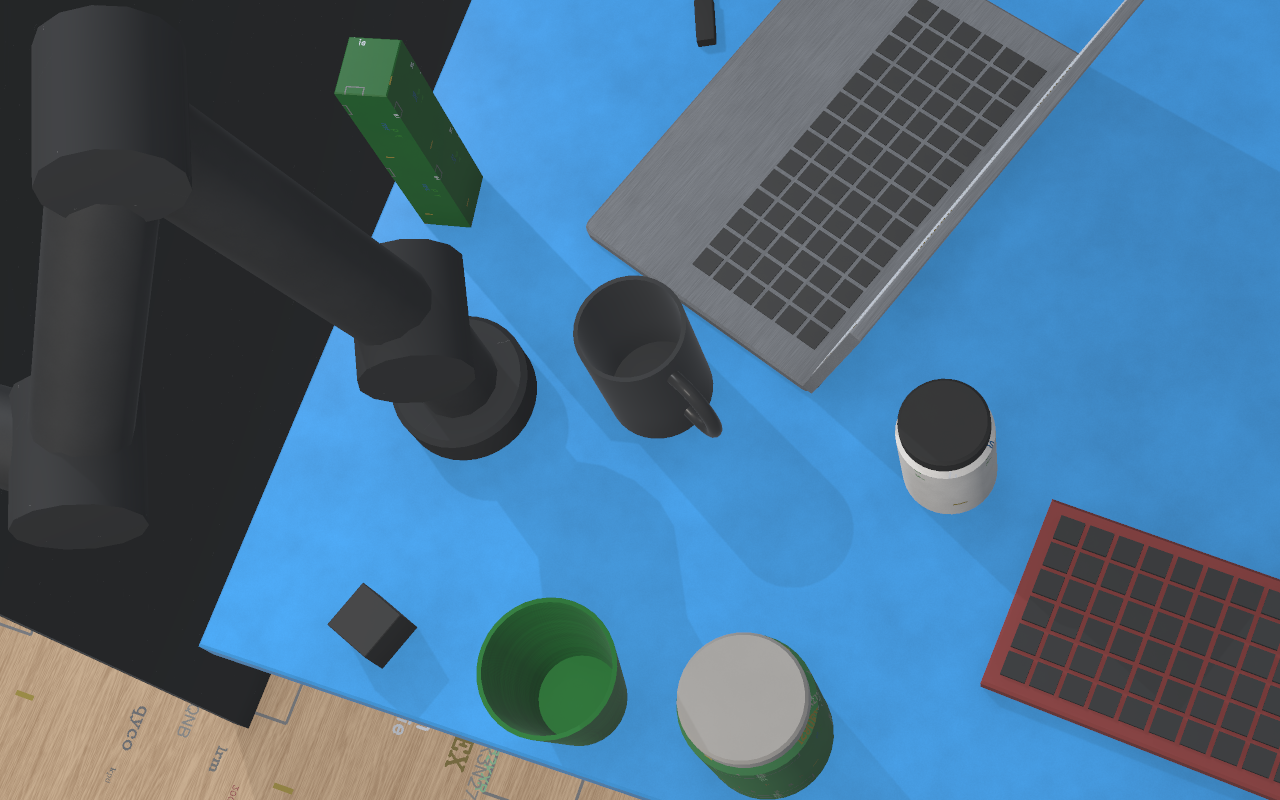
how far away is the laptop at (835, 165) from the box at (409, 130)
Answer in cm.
around 30.3 centimetres

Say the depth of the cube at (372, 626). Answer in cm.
around 119.8 centimetres

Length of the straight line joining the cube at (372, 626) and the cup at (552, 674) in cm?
around 12.4 centimetres

